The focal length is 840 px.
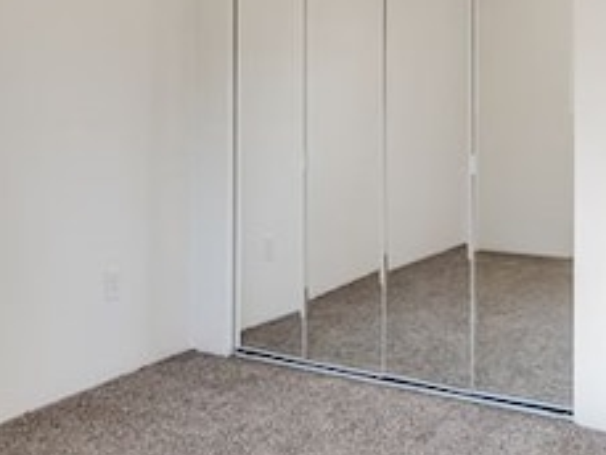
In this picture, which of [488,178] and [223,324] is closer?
[488,178]

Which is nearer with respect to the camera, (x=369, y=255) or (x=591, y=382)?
(x=591, y=382)

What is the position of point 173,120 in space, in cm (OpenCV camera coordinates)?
(-59, -50, 376)

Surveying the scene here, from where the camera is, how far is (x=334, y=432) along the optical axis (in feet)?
9.92

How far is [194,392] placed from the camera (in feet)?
11.2

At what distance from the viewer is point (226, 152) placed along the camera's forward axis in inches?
150

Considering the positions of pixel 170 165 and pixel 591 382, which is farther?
pixel 170 165

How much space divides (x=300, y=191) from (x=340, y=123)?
360 millimetres

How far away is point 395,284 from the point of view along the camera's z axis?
368 cm

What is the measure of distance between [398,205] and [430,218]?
0.15 m

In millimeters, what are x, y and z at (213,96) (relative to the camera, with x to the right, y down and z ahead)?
(-416, -612, 3808)

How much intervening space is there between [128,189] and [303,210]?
772 millimetres

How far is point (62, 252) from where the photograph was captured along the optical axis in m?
3.26

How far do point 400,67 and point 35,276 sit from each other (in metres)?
1.67

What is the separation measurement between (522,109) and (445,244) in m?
0.65

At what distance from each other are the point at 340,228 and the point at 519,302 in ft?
2.75

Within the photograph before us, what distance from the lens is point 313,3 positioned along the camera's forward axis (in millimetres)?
3567

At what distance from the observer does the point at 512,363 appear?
3377mm

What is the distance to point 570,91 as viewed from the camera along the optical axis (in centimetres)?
302

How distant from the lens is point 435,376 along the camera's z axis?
3.51 meters

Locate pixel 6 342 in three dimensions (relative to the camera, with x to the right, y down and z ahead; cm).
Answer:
(-106, 40, 307)
